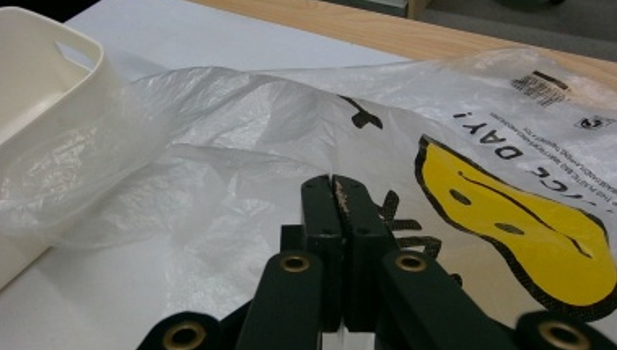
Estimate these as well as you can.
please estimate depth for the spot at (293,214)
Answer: Looks like 24.6 cm.
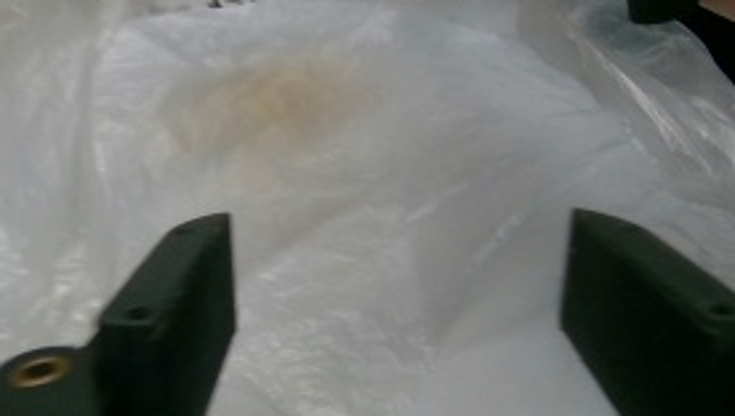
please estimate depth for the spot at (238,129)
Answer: Looks like 34.7 cm.
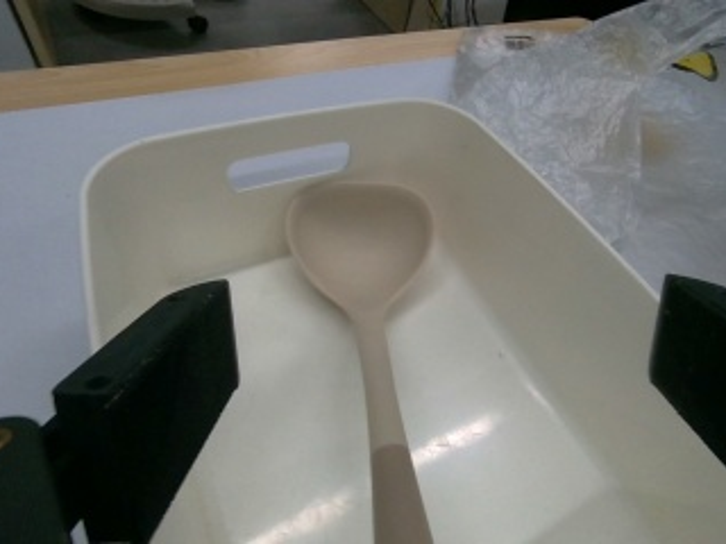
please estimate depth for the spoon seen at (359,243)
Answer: Looks like 30.1 cm.
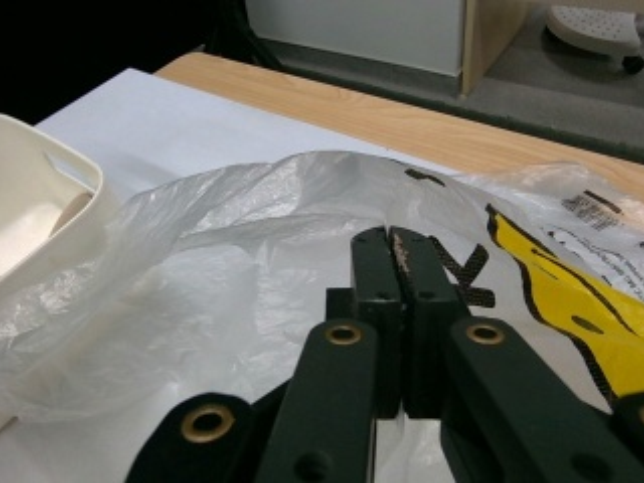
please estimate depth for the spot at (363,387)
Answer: Looks like 5.9 cm.
